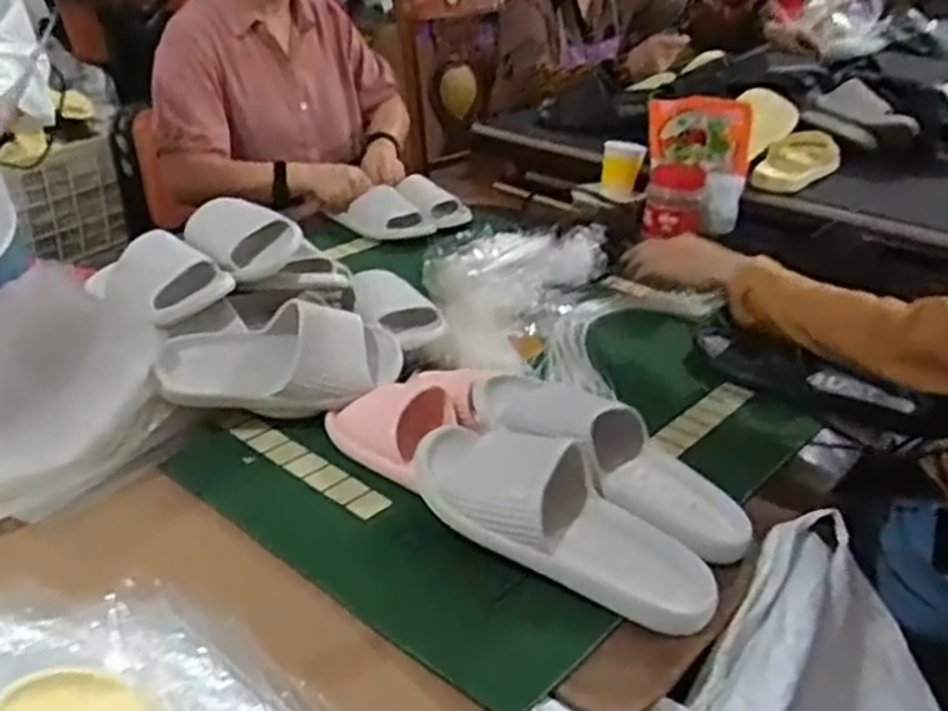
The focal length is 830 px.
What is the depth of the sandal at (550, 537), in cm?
71.4
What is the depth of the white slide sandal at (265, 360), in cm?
89.7
